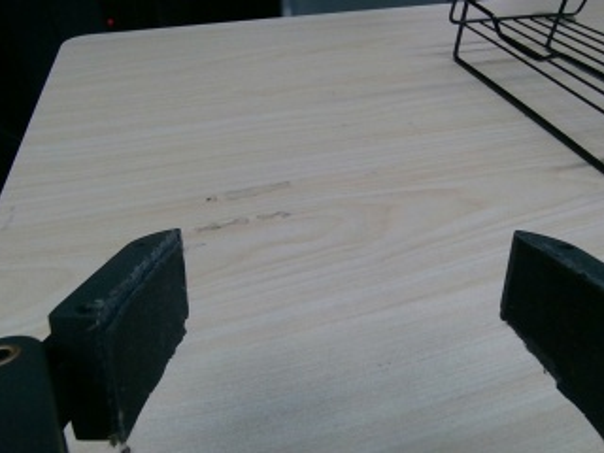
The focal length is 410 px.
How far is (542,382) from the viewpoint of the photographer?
0.163m

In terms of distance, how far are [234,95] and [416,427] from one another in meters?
0.284

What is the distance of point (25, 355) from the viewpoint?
5.9 centimetres

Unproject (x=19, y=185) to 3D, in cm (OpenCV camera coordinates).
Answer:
(-18.0, -2.6, 26.3)

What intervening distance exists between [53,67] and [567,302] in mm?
458

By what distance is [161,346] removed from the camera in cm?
8.3

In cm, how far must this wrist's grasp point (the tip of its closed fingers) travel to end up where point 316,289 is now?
9.0

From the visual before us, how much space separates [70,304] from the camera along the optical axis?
2.55 inches

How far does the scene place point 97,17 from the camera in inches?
47.11

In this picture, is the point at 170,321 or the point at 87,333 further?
the point at 170,321

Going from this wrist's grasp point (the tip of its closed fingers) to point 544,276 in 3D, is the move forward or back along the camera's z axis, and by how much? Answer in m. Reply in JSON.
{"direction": "back", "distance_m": 0.030}

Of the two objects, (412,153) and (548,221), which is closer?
(548,221)

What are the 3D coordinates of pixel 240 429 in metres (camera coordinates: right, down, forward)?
(-0.023, 0.077, 0.154)

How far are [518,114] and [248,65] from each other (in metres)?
0.238

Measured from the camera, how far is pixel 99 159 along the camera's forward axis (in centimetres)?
28.3

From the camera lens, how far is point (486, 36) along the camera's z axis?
0.409m

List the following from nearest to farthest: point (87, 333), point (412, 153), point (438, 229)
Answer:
1. point (87, 333)
2. point (438, 229)
3. point (412, 153)

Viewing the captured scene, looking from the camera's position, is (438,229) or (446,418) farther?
(438,229)

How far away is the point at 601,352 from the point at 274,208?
0.188 metres

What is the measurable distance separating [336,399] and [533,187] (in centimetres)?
18.2

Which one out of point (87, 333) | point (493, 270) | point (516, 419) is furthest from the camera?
point (493, 270)

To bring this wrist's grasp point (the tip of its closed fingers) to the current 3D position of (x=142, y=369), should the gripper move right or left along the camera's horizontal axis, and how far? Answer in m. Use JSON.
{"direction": "left", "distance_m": 0.041}

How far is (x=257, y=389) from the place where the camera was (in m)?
0.165

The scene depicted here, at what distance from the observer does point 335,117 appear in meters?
0.314

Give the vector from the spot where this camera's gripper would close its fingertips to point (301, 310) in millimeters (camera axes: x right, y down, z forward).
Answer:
(-12, 32, 78)

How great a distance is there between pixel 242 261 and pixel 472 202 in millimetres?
139

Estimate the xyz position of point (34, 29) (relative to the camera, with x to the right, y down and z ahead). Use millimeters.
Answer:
(-763, -564, 1177)
